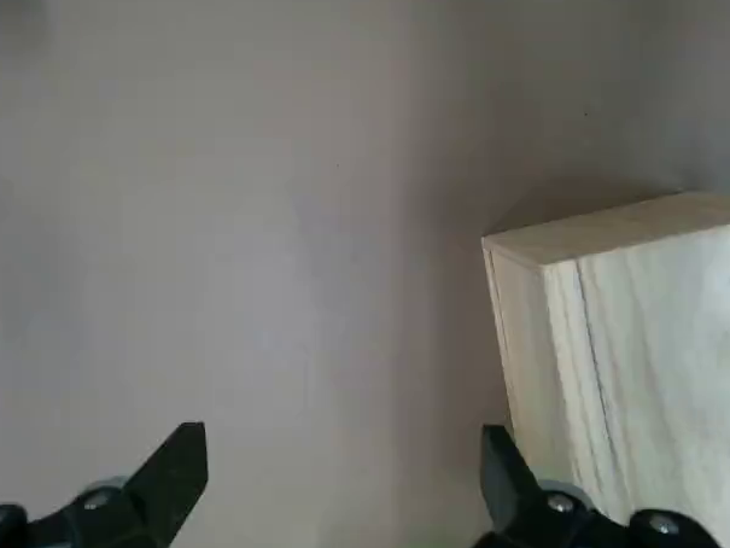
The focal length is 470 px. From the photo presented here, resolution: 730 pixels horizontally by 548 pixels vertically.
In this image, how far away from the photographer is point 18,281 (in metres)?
0.59

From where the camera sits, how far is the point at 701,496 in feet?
1.36

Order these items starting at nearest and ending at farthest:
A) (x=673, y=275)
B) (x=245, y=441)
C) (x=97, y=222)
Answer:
(x=673, y=275) → (x=97, y=222) → (x=245, y=441)

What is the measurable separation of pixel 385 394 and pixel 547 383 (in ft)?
0.78

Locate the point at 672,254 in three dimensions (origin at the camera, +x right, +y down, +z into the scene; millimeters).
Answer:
(251, -16, 376)

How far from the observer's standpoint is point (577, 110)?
55.0cm

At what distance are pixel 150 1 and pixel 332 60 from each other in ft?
0.70

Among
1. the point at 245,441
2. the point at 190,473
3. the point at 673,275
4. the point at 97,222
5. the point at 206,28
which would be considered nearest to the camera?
the point at 190,473

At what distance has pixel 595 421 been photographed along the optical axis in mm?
397

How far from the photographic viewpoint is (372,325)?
596 millimetres

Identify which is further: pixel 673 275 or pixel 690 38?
pixel 690 38

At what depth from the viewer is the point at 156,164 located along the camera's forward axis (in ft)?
1.84

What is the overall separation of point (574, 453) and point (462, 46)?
1.462 feet

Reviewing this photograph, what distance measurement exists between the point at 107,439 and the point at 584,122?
0.73 m

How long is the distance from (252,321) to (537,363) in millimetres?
343

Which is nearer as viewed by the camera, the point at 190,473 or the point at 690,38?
the point at 190,473

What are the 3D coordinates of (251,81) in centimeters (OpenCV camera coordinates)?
(-13.1, -22.3, 54.5)

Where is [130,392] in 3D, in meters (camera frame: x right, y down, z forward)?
(-0.307, 0.156, 0.612)

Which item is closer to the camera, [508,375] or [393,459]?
[508,375]

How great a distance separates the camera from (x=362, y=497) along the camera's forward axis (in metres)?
0.64

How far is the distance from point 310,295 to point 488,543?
518 millimetres

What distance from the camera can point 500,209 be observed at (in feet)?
1.87

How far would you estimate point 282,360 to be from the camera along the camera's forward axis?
0.60 metres
